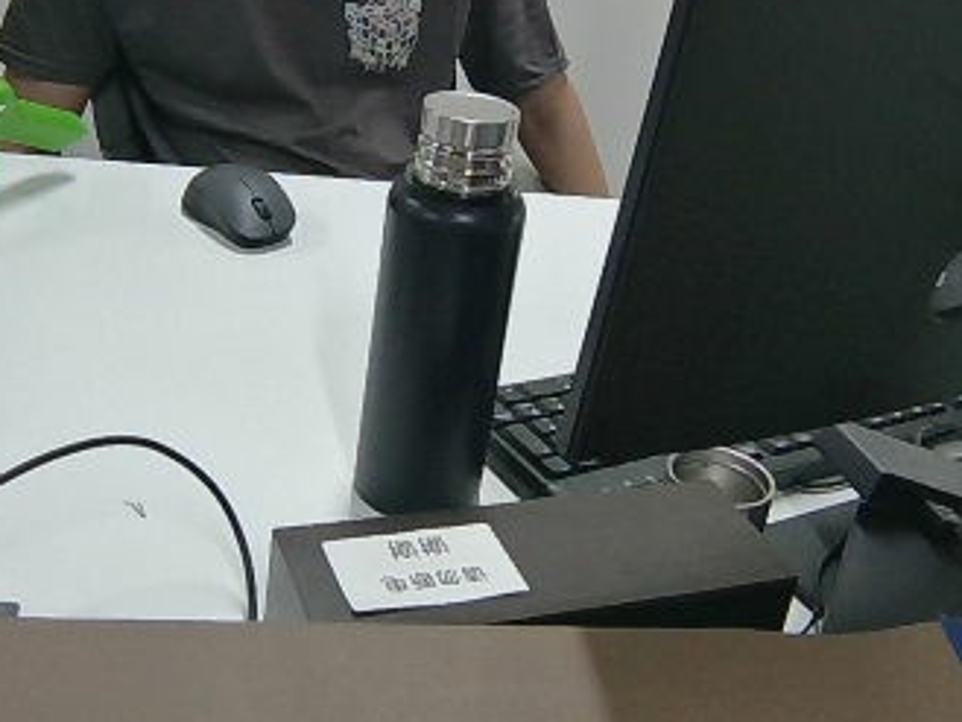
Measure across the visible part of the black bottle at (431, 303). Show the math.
Actual size ≈ 6.5 cm
Opposite edges: (378, 297), (506, 312)
Size in the image = √((506 - 378)² + (312 - 297)²) = 129 px
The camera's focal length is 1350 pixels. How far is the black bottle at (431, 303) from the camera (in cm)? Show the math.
Distance from the camera = focal length × actual size / size in the image = 1350 × 6.5 / 129 = 68.0 cm
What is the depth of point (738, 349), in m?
0.56
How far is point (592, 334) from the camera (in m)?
0.53
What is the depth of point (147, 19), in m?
1.32
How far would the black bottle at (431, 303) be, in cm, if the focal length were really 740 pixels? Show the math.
Distance from the camera = focal length × actual size / size in the image = 740 × 6.5 / 129 = 37.3 cm
